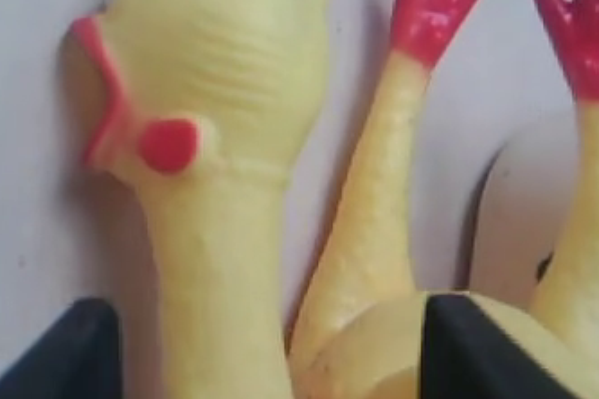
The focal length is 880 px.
Q: Compared with the jaws, is the rubber chicken @ (585, 328) on the left or the right?
A: right
Q: How far forward of the tool tip is the rubber chicken @ (585, 328), along the tool axis (millimeters)? Number only.
A: 91
